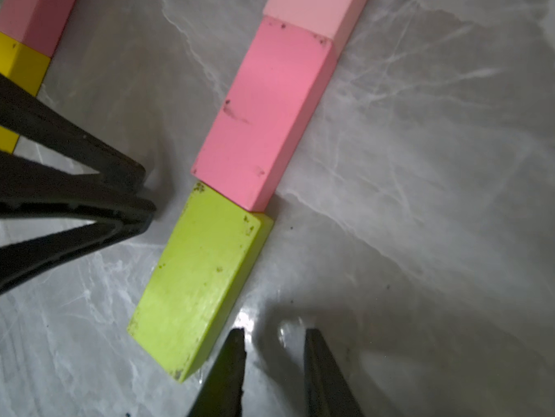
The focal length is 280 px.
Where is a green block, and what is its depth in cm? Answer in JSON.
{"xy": [215, 242], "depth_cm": 9.7}
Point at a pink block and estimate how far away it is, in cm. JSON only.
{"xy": [286, 69], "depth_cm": 9.5}
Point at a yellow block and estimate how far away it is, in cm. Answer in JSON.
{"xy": [21, 63], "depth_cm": 14.3}
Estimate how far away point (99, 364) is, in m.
0.126
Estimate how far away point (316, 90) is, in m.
0.098
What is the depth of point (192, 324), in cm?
9.7
